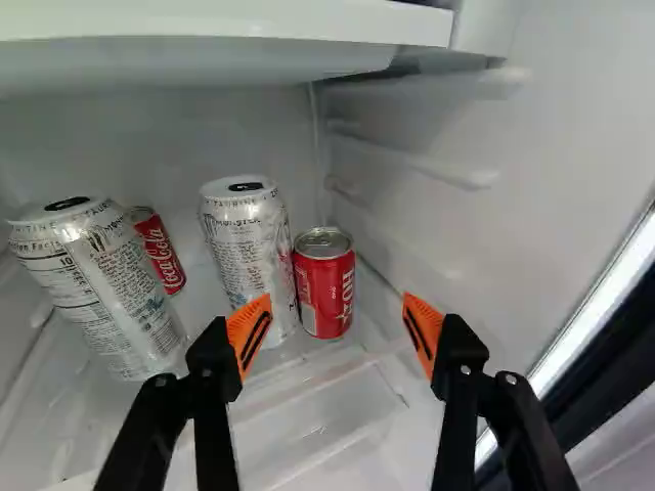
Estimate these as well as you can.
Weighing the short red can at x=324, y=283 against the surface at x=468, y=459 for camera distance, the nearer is the surface at x=468, y=459.
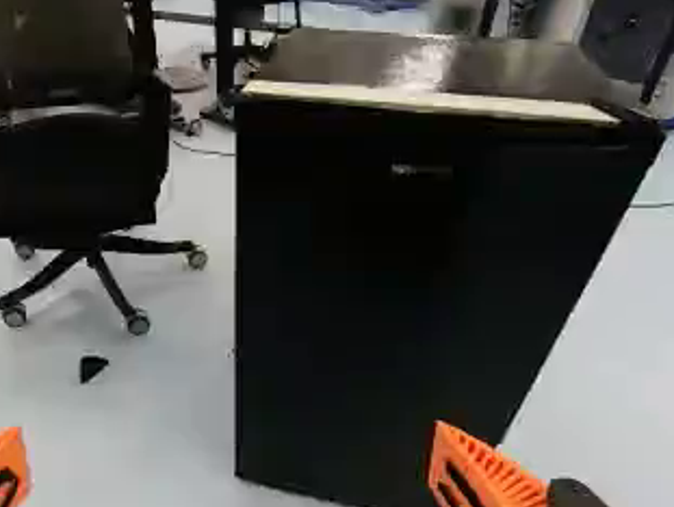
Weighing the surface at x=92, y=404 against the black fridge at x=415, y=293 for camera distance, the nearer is the black fridge at x=415, y=293.
